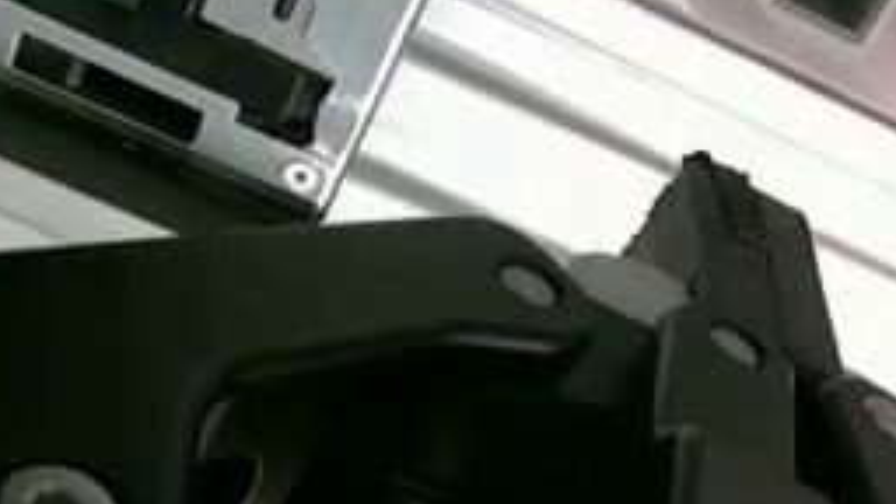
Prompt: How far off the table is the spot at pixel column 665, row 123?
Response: It's 0.0cm up.

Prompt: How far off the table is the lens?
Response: It's 34.2cm up.

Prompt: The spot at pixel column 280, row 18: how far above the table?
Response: Its height is 16.7cm.

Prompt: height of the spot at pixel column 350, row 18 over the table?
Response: It's 16.7cm up.

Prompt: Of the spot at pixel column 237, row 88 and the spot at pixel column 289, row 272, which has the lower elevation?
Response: It's the spot at pixel column 237, row 88.

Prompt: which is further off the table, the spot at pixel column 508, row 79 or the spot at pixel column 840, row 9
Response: The spot at pixel column 840, row 9 is higher.

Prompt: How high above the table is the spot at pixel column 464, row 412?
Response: It's 25.5cm up.

